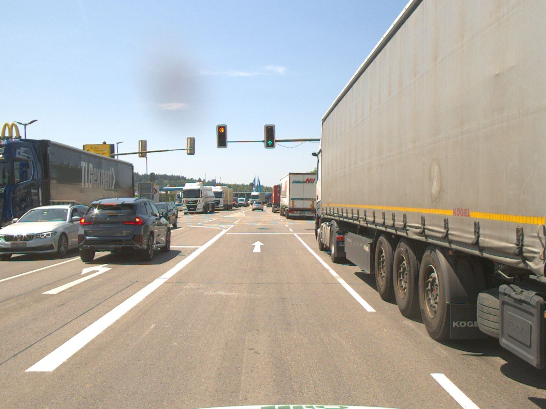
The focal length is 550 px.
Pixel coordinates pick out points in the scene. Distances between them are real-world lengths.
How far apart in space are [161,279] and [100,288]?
4.65ft

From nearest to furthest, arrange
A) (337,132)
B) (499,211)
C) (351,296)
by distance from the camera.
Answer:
(499,211) < (351,296) < (337,132)

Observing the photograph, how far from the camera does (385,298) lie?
9215 millimetres

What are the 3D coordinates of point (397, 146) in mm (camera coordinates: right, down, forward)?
(1756, -791, 7782)

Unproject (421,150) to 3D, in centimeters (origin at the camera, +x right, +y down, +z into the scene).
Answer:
(178, -62, 659)

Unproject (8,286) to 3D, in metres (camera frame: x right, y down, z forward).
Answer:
(-4.87, 1.45, 10.18)

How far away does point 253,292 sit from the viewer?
968cm

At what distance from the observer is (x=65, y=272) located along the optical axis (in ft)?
40.5

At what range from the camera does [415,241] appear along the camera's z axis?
23.6 feet

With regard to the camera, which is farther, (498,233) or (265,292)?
(265,292)

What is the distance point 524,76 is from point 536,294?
1.51 m

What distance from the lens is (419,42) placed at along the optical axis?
266 inches

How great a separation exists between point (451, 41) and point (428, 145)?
3.91 ft

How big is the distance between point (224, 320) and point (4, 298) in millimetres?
3934

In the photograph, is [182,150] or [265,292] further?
[182,150]

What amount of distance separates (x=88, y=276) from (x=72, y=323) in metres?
4.55

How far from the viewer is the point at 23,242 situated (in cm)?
1600

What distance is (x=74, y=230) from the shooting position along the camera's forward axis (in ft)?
46.1

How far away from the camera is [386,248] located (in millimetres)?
8726

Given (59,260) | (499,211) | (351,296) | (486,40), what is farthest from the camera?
(59,260)

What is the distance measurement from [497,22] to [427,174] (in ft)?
7.16

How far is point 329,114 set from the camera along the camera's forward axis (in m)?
15.2
